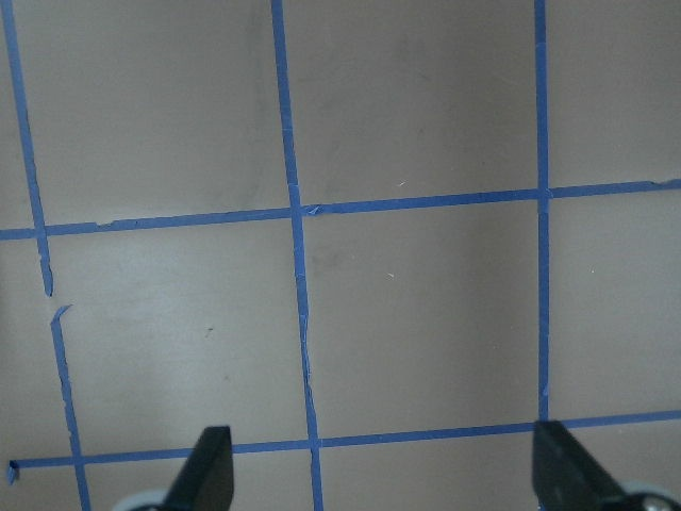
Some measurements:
Quick sanity check: point <105, 20> more than 0.18m out from the camera? Format: JSON
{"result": true}

does point <604, 42> sit further than 1m away from the lens
Format: JSON
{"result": false}

please estimate depth for point <61, 34>
Report lengths in metres. Format: JSON
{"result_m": 0.440}

Camera-to-point <405, 390> range, in metres? Format: JSON
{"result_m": 0.499}

the camera and point <511, 332> more than 1m apart? Format: JSON
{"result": false}

If you stretched a string from point <405, 390> straight to point <105, 20>, how long would it be, in metres? Format: JSON
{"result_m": 0.446}

Tell me how far into the scene point <586, 75> sits, measured from the camera. Report lengths in metres. Format: JSON
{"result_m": 0.453}

Along the viewing direction, how far away is point <627, 127>, in metres? Format: JSON
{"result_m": 0.461}

